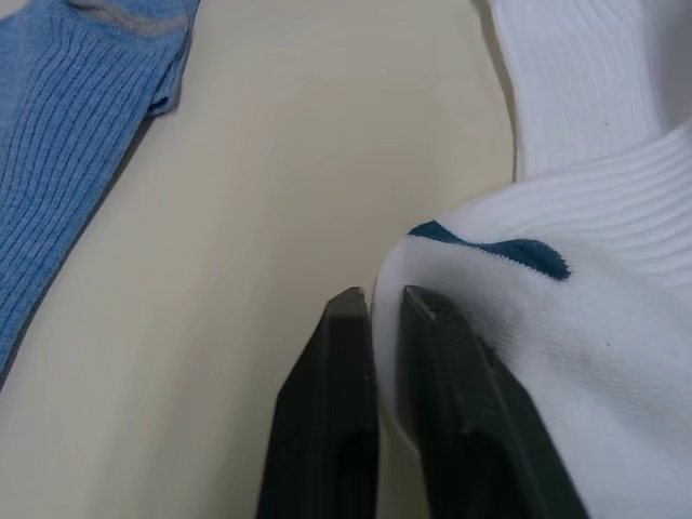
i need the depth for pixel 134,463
0.096 m.

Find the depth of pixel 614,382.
0.076 m.

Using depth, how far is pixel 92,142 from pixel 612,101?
0.159 m.

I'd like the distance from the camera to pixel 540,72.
0.132 m.

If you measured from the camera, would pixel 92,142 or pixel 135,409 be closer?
Pixel 135,409.

